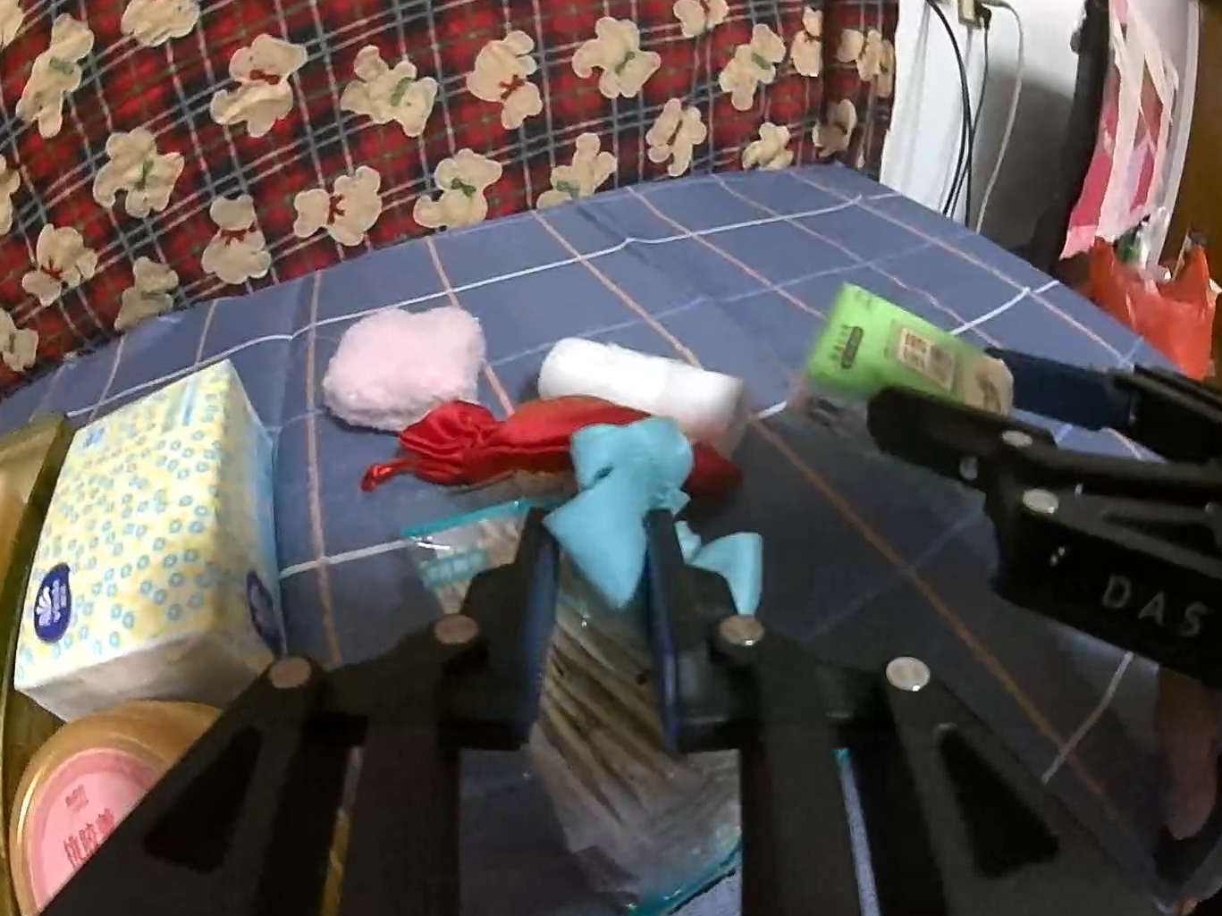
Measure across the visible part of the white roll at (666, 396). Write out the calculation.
Actual size ≈ 8.1 cm
Opposite edges: (545, 359), (748, 421)
Size in the image = √((748 - 545)² + (421 - 359)²) = 212 px
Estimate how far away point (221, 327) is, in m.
0.313
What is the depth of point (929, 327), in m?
0.150
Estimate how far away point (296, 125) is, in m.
0.314
